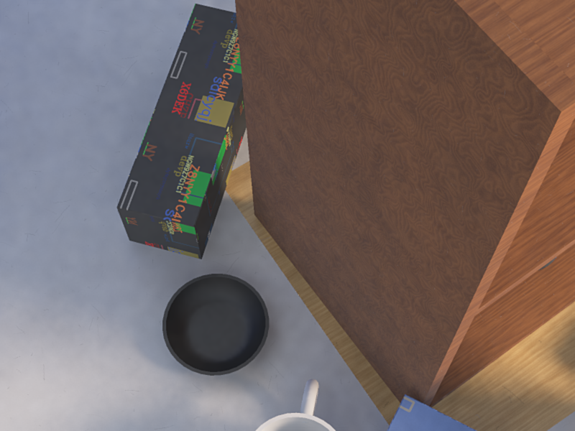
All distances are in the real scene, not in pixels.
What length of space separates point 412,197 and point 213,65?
0.39 metres

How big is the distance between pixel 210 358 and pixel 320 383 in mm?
96

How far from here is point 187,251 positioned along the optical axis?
0.89 meters

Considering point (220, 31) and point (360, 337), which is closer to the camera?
point (360, 337)

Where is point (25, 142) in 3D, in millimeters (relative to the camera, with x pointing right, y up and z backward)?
(-246, 68, -946)

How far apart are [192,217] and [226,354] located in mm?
122

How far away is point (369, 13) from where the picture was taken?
1.534 feet

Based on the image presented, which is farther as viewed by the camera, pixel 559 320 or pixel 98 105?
pixel 98 105

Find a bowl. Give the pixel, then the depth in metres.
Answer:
(215, 324), 0.867 metres

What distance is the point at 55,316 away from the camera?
0.88m

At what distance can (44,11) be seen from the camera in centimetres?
100.7

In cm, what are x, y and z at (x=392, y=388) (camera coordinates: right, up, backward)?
(8.7, -14.4, -83.7)

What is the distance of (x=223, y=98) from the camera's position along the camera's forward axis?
880 mm

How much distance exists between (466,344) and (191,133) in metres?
0.29

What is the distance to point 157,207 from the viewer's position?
2.747ft

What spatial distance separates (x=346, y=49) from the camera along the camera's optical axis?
51.4cm

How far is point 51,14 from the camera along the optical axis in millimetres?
1006
